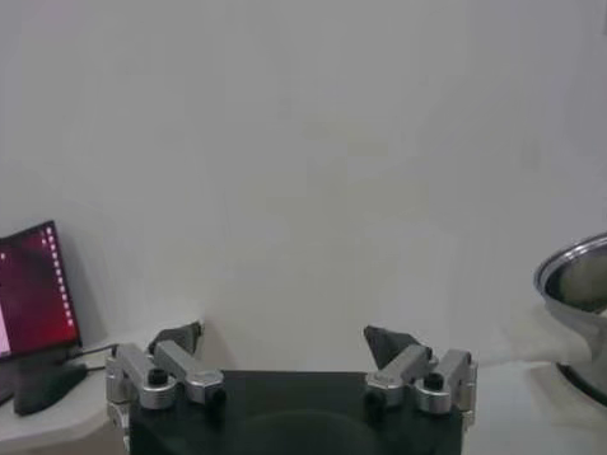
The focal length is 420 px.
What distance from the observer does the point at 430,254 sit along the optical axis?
693mm

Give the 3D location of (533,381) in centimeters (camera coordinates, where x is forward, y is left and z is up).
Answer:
(40.8, -21.4, -14.5)

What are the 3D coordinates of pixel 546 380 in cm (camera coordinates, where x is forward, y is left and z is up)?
(39.3, -21.8, -13.8)

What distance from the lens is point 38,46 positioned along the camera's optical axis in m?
0.751

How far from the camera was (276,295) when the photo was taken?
2.439 feet

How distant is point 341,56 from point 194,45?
25.4 cm

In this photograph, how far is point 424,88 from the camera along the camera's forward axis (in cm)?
66.0

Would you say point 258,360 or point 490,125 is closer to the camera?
point 490,125

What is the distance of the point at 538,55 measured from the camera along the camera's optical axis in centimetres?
62.8

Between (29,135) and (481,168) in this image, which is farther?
(29,135)

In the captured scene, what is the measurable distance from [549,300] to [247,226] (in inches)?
18.96

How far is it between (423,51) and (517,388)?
1.691ft

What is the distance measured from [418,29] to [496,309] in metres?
0.451

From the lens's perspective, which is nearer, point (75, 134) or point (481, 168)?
point (481, 168)

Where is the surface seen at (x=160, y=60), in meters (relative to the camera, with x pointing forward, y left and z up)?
(0.718, 0.252, 0.295)

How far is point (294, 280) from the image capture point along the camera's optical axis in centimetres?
73.4

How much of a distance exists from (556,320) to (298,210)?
0.429 m

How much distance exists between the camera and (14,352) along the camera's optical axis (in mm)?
799

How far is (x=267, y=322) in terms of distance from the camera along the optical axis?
2.470 ft

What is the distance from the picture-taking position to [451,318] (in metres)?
0.701

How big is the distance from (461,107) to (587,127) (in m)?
0.172
